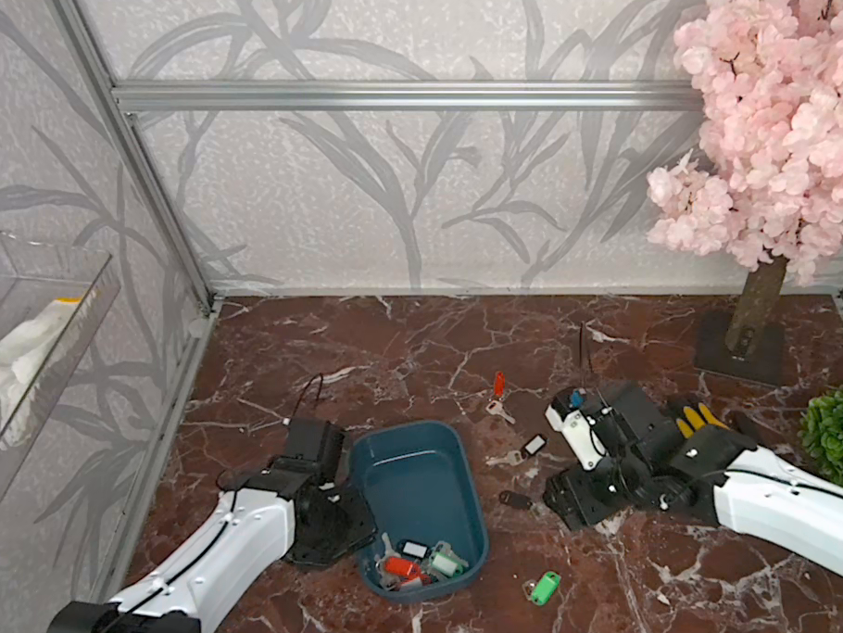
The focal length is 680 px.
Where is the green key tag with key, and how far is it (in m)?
(542, 592), 0.888 m
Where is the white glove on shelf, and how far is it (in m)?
(12, 374), 0.644 m
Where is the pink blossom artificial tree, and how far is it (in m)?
(837, 87), 0.629 m
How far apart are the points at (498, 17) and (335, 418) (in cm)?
62.5
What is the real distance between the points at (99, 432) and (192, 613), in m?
0.628
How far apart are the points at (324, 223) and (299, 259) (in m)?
0.097
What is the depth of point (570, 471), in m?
0.748
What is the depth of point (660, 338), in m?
1.174
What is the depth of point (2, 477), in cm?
63.0
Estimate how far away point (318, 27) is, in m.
0.912
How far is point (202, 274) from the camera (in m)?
1.215
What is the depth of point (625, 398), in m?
0.651
